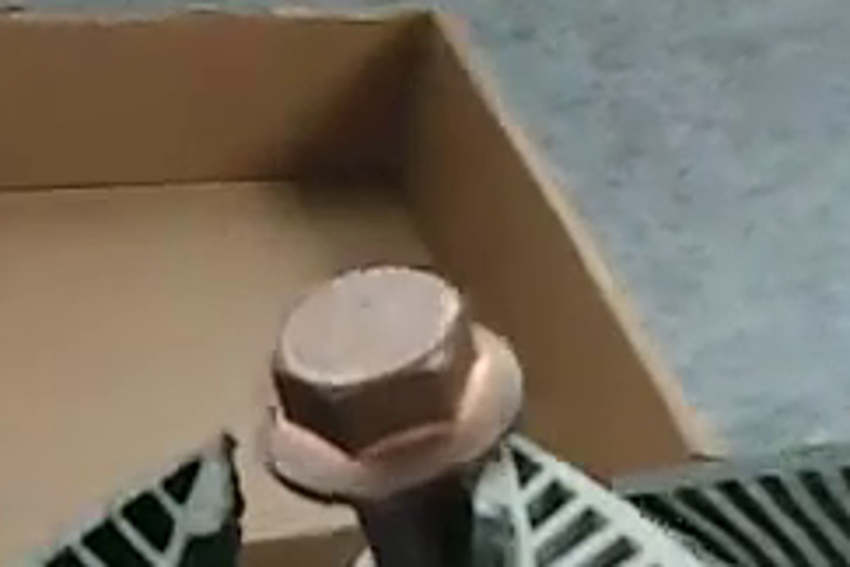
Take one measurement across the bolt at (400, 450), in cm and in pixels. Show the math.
Actual size ≈ 1.6 cm
Edges: (269, 416), (472, 469)
Apparent size = √((472 - 269)² + (469 - 416)²) = 210 px
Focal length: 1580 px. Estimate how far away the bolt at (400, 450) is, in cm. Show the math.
Distance from the camera = focal length · actual size / apparent size = 1580 · 1.6 / 210 = 12.0 cm
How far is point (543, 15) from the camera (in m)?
0.501
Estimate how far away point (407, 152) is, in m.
0.405
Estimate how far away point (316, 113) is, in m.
0.398
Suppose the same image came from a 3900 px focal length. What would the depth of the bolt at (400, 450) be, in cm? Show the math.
Distance from the camera = focal length · actual size / apparent size = 3900 · 1.6 / 210 = 29.7 cm
